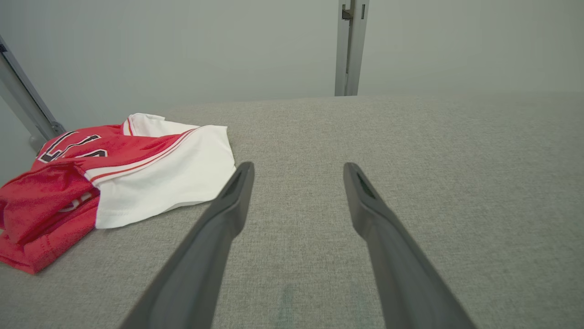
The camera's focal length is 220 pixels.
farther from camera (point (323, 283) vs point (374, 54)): Point (374, 54)
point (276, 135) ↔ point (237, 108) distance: 13.6 cm
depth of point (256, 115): 37.0 cm
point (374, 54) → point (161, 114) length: 59.3 cm
